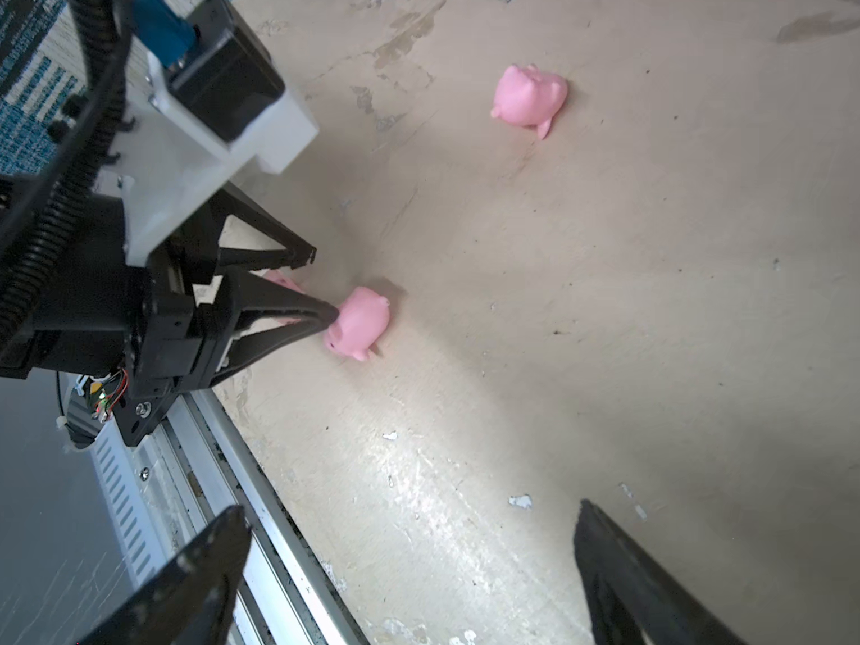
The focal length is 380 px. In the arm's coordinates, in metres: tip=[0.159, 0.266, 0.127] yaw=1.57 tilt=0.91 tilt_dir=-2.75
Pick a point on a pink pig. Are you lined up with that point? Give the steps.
Pink pig: at (531, 92)
Spot straight below the gripper: (508, 498)
Gap right in the image ~ 0.040 m
Gap up in the image ~ 0.195 m
Image right, in the arm's axes = (cos(yaw), sin(yaw)) = (cos(1.57), sin(1.57)) = (0.001, 1.000)
Image up, in the arm's axes = (-sin(yaw), cos(yaw)) = (-1.000, 0.001)
Move = gap right * image right + gap up * image up = 0.040 * (0.001, 1.000) + 0.195 * (-1.000, 0.001) = (-0.195, 0.040) m
New position = tip + move = (0.159, 0.266) + (-0.195, 0.040) = (-0.036, 0.306) m
Distance to move = sqrt((-0.195)**2 + 0.040**2) = 0.199 m
Lined up (within 0.02 m)? 0.199 >= 0.02, so no
